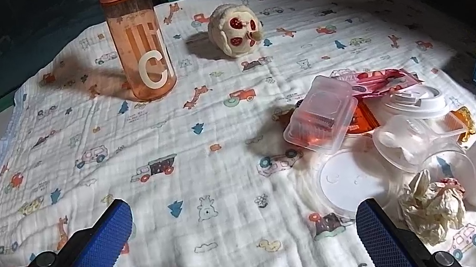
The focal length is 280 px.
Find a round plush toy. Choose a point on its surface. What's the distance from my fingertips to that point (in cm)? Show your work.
Where the fingertips would meet: pixel (241, 196), depth ≈ 13.1 cm
Round plush toy: pixel (233, 28), depth ≈ 41.0 cm
Forward = object depth − fingertip depth = 41.0 − 13.1 = 27.9 cm
Right of the fingertips ≈ -1.2 cm
Down from the fingertips ≈ -18.2 cm
Distance = √(forward² + right² + down²) = √(27.9² + (-1.2)² + (-18.2)²) = 33.3 cm
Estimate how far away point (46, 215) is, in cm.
26.6
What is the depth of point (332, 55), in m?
0.428
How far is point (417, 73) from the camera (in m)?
0.370
